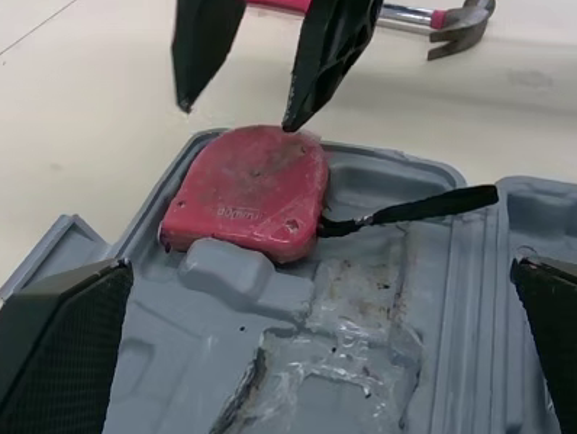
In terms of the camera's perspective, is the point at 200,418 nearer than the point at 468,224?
Yes

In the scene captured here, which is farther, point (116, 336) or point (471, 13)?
point (471, 13)

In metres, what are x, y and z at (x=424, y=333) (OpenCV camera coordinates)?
(0.044, 0.038, 0.186)

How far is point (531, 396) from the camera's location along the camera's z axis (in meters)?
0.17

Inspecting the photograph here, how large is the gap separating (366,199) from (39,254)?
0.430ft

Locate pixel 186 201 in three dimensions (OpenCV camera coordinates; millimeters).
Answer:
(-40, -6, 224)

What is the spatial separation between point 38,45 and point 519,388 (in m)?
0.38

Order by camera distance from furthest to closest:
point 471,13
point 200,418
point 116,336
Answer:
point 471,13, point 200,418, point 116,336

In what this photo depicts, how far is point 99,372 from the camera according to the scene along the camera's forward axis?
0.08 meters

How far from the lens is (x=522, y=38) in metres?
0.38

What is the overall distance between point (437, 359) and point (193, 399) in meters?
0.08

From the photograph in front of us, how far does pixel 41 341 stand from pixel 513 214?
0.647ft

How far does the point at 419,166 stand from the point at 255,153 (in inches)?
2.68

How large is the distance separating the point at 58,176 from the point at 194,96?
0.13m

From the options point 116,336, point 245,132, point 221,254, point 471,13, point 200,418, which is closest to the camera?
point 116,336

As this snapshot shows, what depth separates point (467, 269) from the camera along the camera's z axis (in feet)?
0.66

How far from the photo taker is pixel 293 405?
0.18 meters

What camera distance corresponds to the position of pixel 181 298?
212 millimetres

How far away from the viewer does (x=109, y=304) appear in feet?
0.29

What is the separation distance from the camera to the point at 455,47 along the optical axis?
36.3 cm

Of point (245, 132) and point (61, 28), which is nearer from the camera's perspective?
point (245, 132)

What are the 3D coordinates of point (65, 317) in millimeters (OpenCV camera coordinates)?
(-28, 13, 71)

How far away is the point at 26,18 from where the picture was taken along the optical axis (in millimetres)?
427
